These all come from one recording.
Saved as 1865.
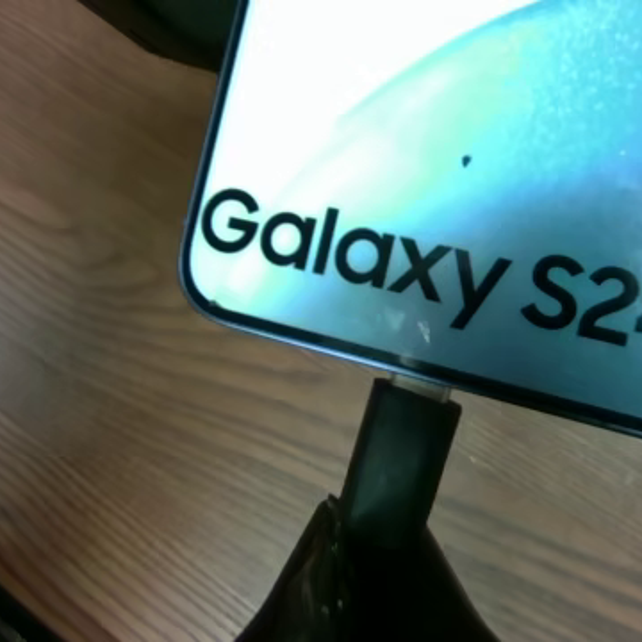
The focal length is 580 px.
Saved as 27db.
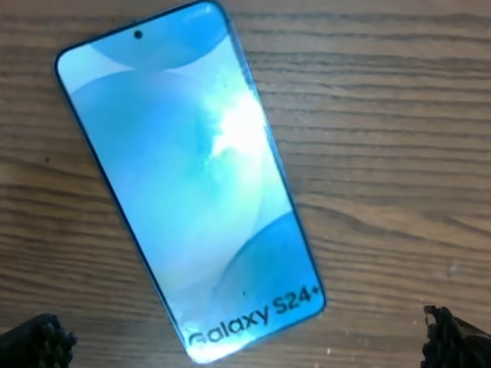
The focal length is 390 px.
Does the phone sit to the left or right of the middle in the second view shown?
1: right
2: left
2: left
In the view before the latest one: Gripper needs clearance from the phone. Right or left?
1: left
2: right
1: left
